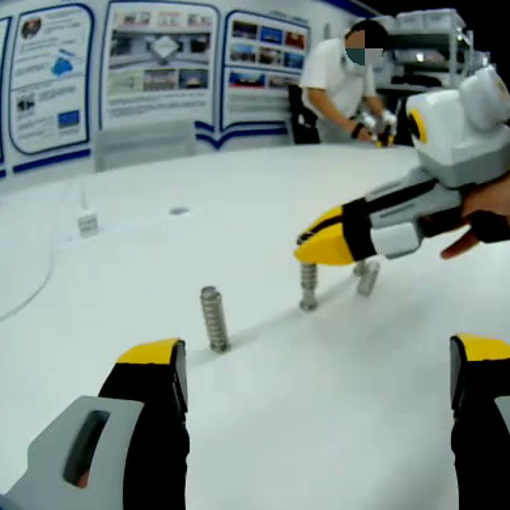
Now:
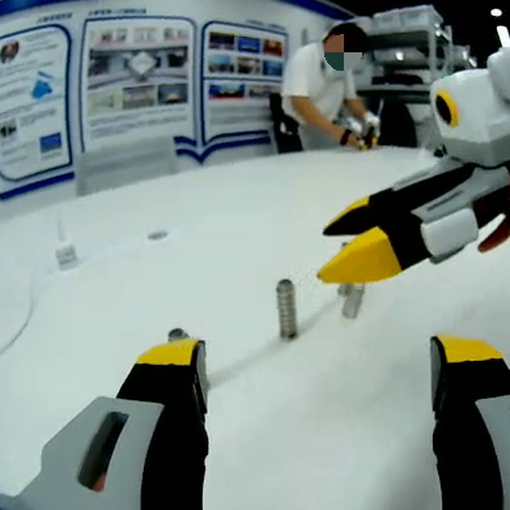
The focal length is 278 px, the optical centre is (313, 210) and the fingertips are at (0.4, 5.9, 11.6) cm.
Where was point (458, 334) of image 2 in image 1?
[477, 333]
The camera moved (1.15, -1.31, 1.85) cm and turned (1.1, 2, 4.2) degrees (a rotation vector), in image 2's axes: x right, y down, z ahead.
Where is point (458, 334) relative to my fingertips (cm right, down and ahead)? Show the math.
Match in image 1: (477, 333)
Lens distortion: too large to triangulate
Depth by eye ≈ 21.4 cm
Right of the camera ≈ 13.4 cm
Down from the camera ≈ 11.4 cm
From the fingertips = (right, down, depth) - fingertips = (13.4, 11.4, 21.4) - (0.4, 5.9, 11.6) = (13.0, 5.5, 9.8) cm
Would closing now pinch that exact spot? no
